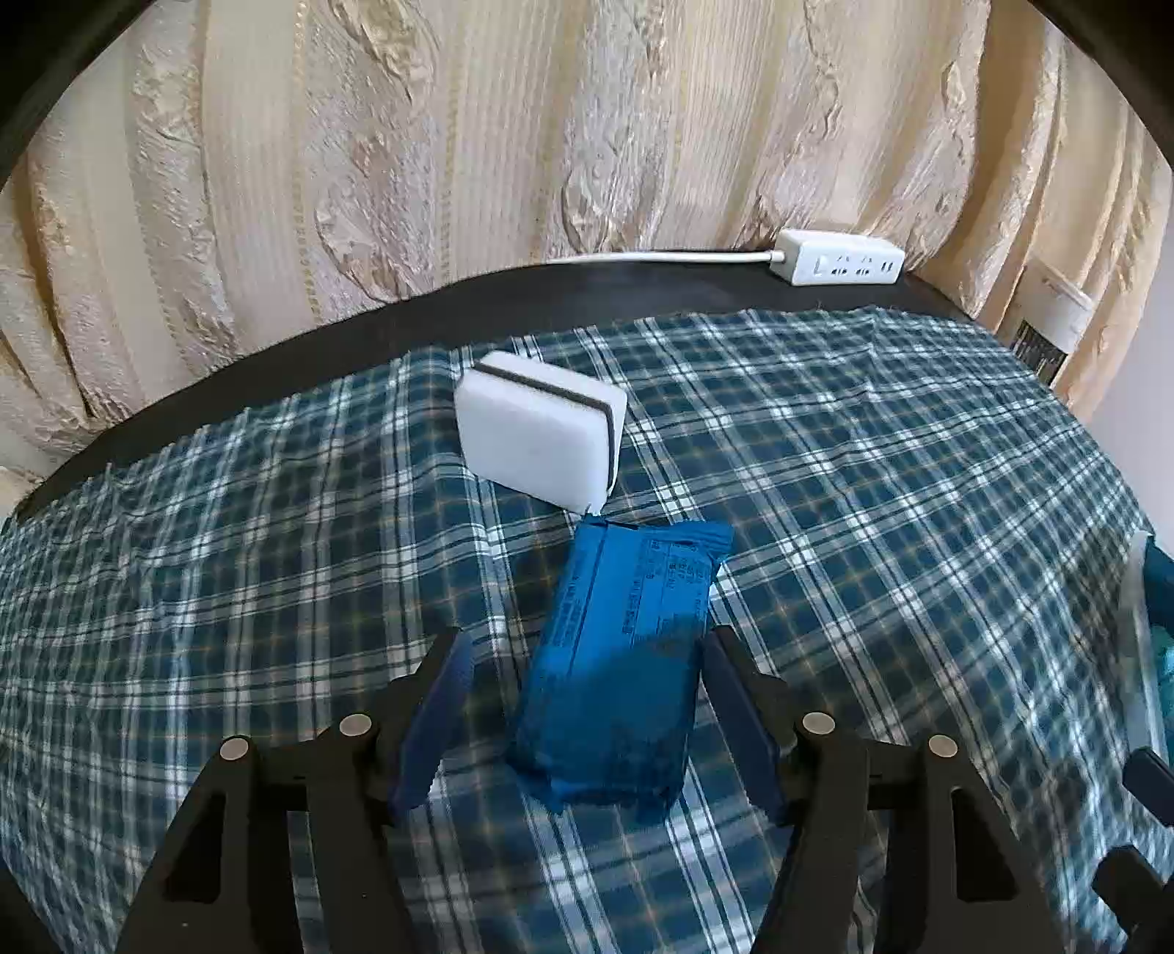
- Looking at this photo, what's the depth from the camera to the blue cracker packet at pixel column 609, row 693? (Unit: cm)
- 11.0 cm.
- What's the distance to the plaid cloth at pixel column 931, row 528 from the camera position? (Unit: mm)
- 171 mm.
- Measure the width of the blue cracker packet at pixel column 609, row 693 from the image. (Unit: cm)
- 4.3 cm.
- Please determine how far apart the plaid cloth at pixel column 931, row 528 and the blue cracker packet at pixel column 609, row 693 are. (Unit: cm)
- 17.4 cm.
